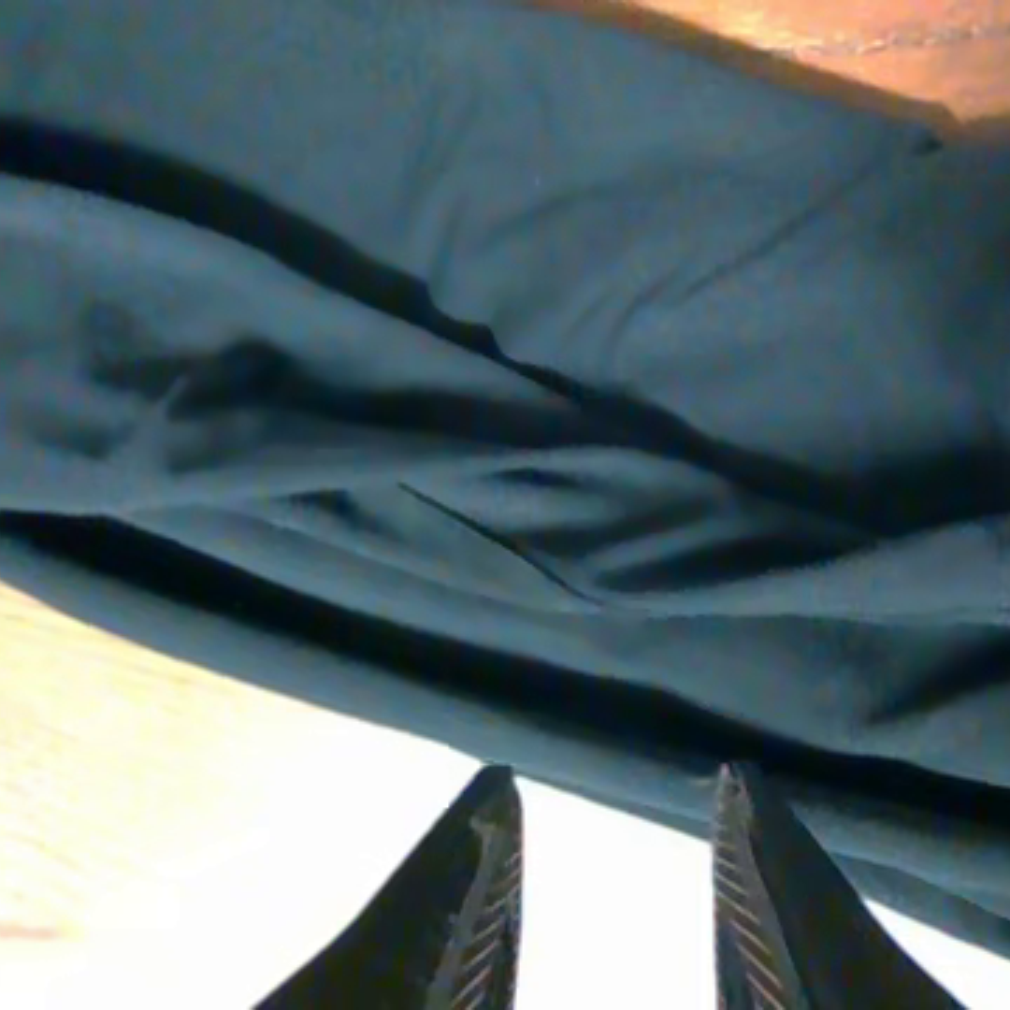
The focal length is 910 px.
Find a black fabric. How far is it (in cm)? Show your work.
Position in the image: (657, 425)
Edge pixels: (553, 782), (743, 78)
Apparent span = √((743 - 553)² + (782 - 78)²) = 729 px
Physical span ≈ 14.6 cm
Depth = focal length · physical span / apparent span = 910 · 14.6 / 729 = 18.2 cm
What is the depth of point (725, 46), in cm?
16.8
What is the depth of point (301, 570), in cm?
21.0
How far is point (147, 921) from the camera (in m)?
0.265
